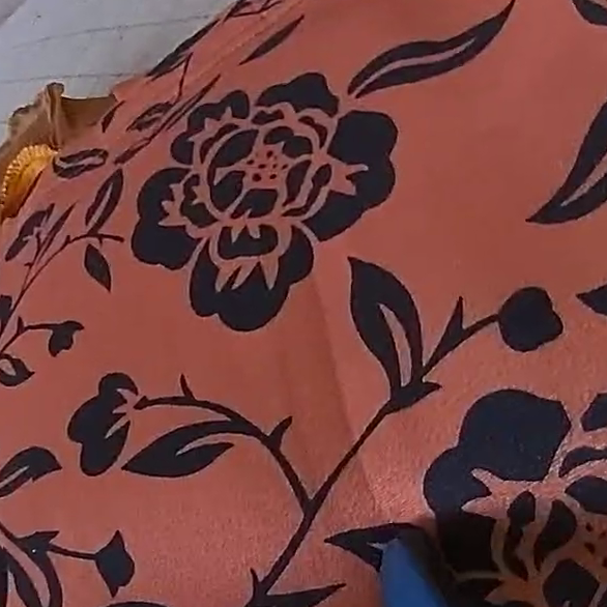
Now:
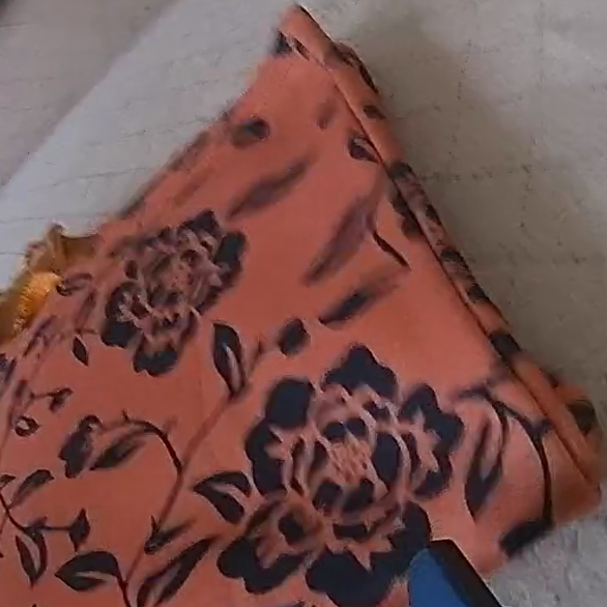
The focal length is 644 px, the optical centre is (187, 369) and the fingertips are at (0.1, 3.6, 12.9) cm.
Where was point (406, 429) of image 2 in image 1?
out of view
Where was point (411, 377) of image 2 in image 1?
out of view
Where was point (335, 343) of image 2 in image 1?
out of view
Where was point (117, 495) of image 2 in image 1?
[183, 521]
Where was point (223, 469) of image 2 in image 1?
[387, 518]
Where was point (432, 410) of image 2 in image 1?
out of view
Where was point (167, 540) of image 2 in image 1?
out of view
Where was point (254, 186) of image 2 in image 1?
[394, 47]
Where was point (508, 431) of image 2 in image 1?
out of view
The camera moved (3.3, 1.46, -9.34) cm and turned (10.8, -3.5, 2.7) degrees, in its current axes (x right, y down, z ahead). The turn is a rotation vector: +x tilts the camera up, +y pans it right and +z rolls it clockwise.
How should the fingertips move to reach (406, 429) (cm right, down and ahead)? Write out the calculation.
Match in image 1: out of view, so can't triangulate
Depth by eye ≈ 15.1 cm
Right of the camera ≈ 5.4 cm
Down from the camera ≈ 1.5 cm
Offset = (right, down, depth) - fingertips = (5.4, 1.5, 15.1) - (0.1, 3.6, 12.9) = (5.3, -2.1, 2.2) cm
Would the fingertips close on that exact spot? no
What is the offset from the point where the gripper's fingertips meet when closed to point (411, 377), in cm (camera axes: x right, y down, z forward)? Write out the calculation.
Match in image 1: out of view, so can't triangulate
Depth by eye ≈ 15.3 cm
Right of the camera ≈ 5.6 cm
Down from the camera ≈ 0.2 cm
Offset = (right, down, depth) - fingertips = (5.6, 0.2, 15.3) - (0.1, 3.6, 12.9) = (5.5, -3.4, 2.4) cm
Would the fingertips close on that exact spot? no
